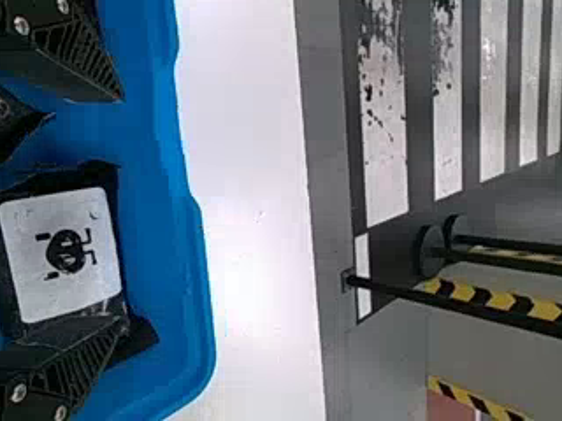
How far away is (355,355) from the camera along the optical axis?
1.881m

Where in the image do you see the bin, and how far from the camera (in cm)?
(192,264), 22.3 cm

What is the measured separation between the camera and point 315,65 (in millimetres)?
1519

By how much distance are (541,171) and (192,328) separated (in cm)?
474.0

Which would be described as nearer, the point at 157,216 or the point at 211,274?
the point at 157,216

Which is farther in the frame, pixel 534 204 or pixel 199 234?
pixel 534 204

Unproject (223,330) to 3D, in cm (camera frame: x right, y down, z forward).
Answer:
(-5.1, 10.6, 33.2)

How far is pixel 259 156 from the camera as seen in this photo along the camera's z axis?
34.6cm

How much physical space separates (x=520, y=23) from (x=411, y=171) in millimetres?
2148

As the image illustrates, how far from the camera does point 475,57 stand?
2618 millimetres

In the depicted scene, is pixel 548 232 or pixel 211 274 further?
pixel 548 232

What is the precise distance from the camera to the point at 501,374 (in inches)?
82.97

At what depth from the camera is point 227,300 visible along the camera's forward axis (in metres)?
0.333

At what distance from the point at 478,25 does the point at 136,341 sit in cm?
308.4

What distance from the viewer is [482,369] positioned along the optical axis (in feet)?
7.131

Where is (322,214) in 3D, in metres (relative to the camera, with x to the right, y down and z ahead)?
(0.172, 0.019, 1.622)

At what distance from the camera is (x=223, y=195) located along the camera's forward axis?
1.057 ft

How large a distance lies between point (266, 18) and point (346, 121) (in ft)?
4.577
